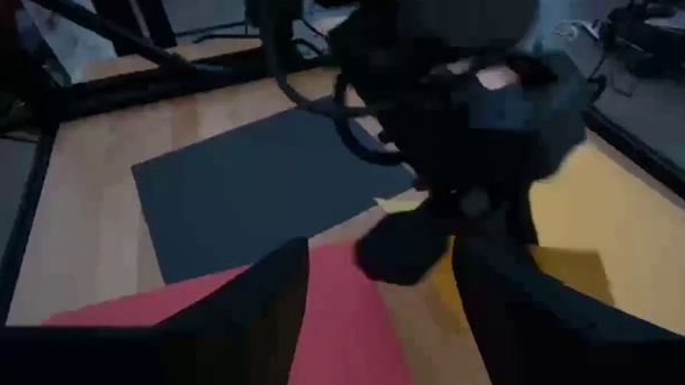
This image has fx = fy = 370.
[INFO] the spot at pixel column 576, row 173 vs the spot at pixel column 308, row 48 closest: the spot at pixel column 576, row 173
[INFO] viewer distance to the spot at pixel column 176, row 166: 489 mm
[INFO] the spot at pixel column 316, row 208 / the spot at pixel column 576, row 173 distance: 334 mm
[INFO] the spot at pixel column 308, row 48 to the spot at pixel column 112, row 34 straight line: 302 mm
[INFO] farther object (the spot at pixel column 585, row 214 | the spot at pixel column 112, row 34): the spot at pixel column 112, row 34
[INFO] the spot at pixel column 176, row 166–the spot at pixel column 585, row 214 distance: 509 mm
